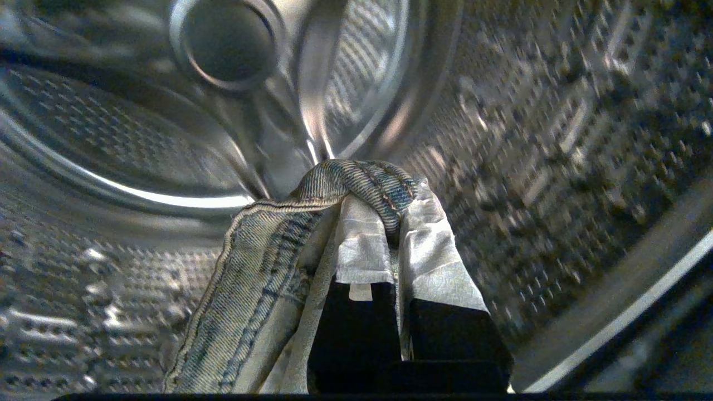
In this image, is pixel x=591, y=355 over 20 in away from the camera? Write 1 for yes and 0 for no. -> 0
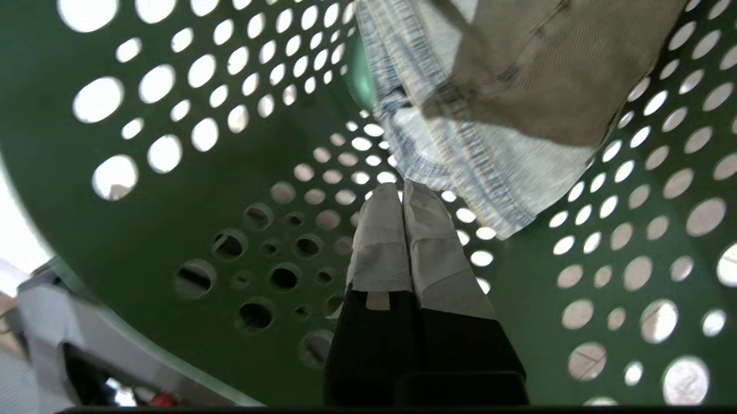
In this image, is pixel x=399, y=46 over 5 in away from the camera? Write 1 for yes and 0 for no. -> 1
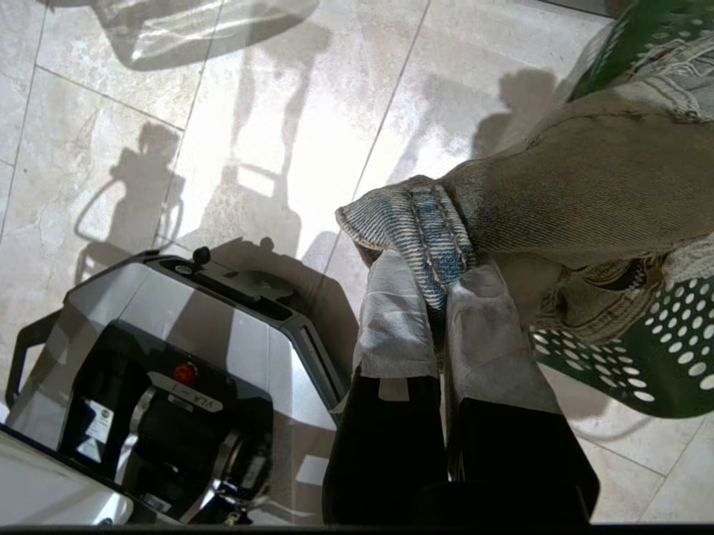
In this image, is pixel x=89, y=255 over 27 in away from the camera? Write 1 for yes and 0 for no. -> 1
